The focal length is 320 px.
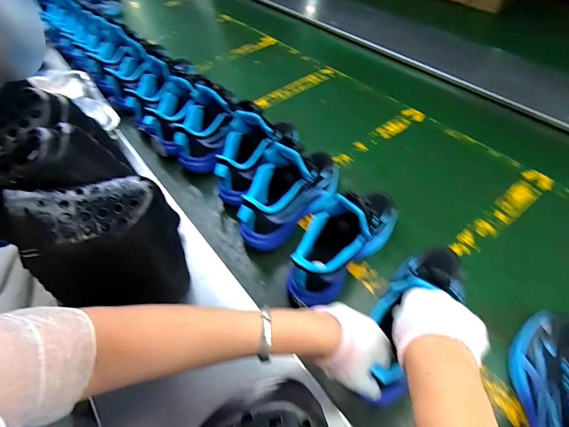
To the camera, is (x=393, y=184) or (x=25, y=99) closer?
(x=25, y=99)

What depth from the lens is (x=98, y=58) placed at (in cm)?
92.8

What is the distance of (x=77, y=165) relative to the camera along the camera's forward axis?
0.389 m

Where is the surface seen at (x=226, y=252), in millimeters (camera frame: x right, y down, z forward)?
(-103, 69, 573)

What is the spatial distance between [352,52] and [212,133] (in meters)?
0.745

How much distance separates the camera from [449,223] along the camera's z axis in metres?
0.743

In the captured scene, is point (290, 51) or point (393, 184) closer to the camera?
point (393, 184)

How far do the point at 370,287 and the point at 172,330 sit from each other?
341 mm

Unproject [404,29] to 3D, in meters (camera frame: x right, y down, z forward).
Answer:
(0.492, -0.754, 1.331)

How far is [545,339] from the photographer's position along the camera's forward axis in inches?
16.28

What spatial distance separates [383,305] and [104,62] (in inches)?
38.08

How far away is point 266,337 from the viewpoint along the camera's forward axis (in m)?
0.308

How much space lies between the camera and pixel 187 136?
0.654m

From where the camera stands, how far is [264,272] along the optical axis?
1.827 feet

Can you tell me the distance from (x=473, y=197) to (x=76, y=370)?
2.532 feet

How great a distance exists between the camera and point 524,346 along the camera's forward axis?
0.428 m

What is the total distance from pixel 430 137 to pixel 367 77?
0.565 meters

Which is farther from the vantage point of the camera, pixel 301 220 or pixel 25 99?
pixel 301 220

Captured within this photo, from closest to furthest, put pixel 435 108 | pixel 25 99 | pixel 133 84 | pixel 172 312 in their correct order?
1. pixel 172 312
2. pixel 25 99
3. pixel 133 84
4. pixel 435 108

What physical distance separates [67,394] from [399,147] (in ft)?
2.285

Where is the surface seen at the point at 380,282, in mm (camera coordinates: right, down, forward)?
(156, 113, 526)

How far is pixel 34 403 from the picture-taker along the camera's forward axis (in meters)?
0.225

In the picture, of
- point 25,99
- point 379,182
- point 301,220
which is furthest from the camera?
point 379,182
